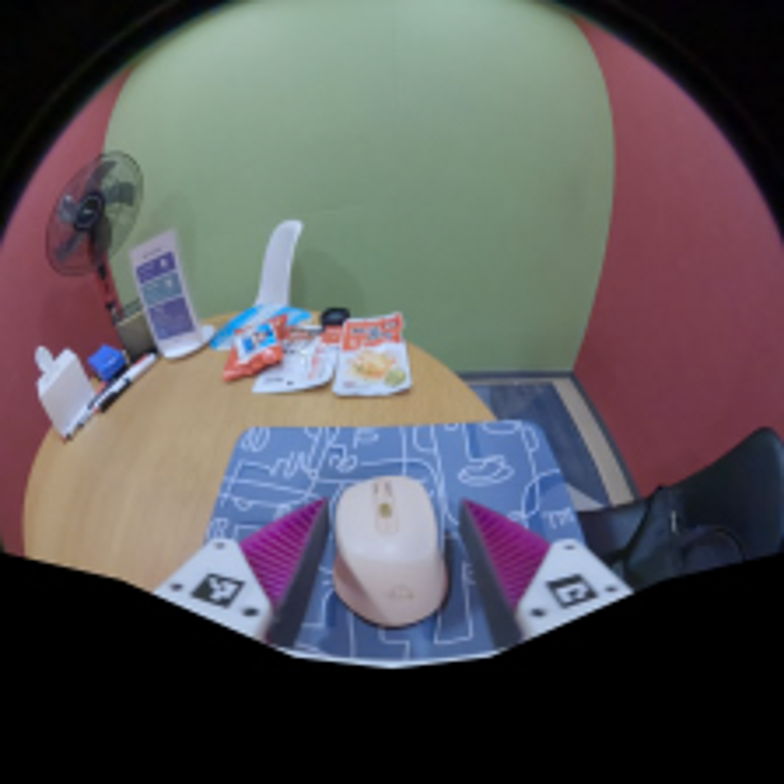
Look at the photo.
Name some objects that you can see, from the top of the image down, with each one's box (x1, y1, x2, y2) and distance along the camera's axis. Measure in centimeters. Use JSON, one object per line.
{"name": "white curved plastic stand", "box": [256, 220, 304, 304], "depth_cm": 79.0}
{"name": "white sign stand", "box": [130, 231, 214, 360], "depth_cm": 31.6}
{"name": "orange snack bag", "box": [224, 315, 287, 382], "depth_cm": 35.4}
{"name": "blue mouse pad", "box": [206, 420, 584, 665], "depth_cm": 25.0}
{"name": "beige computer mouse", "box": [332, 476, 448, 626], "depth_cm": 15.4}

